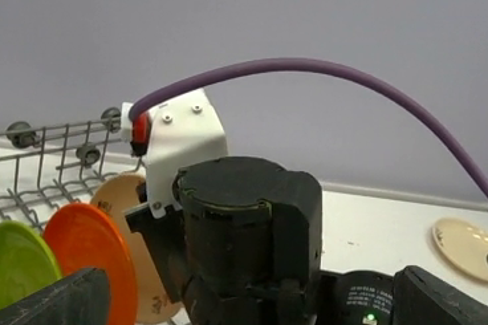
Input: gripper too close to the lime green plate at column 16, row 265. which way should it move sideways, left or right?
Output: Right
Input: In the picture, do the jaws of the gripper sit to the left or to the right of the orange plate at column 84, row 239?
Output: Right
